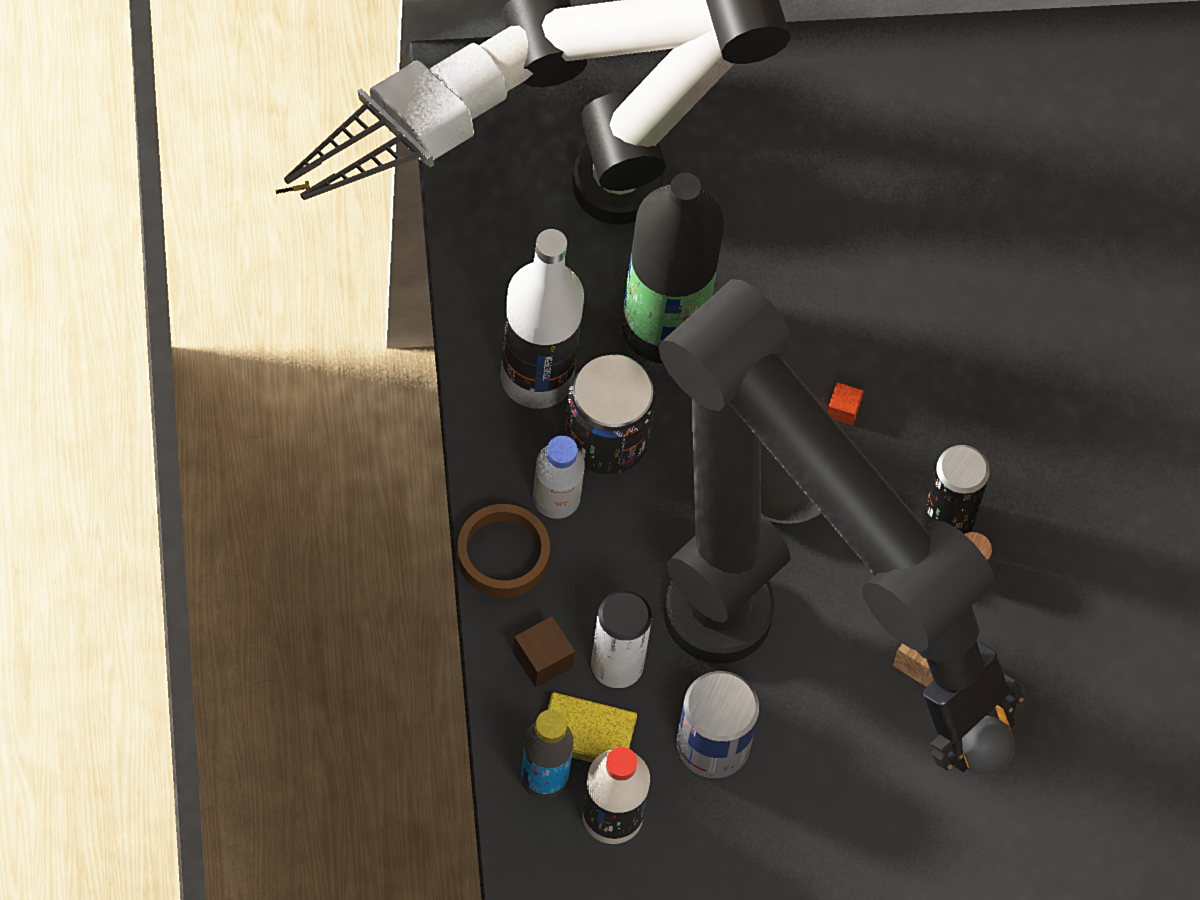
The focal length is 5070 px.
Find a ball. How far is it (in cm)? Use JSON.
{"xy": [988, 746], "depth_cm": 479.9}
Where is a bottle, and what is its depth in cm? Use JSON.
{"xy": [615, 796], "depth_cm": 491.7}
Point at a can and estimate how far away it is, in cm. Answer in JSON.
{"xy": [717, 724], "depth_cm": 495.9}
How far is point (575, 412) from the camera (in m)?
5.104
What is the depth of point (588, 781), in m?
4.934
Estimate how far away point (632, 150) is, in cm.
518.9
